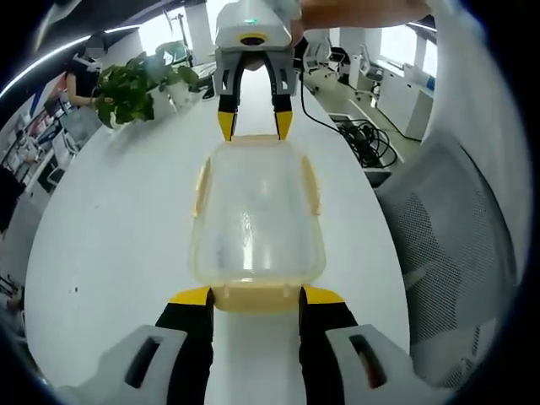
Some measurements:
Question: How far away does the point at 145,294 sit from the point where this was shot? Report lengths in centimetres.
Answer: Roughly 19.3 cm from the viewpoint.

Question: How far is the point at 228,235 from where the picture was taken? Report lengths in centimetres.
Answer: It's about 20.2 cm away.

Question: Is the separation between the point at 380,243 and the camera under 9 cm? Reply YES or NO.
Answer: NO.

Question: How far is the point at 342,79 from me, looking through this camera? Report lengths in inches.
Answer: I'd estimate 113.2 in.

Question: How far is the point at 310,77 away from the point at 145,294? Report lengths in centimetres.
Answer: About 433.6 cm.

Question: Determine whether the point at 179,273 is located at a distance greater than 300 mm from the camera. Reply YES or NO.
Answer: NO.

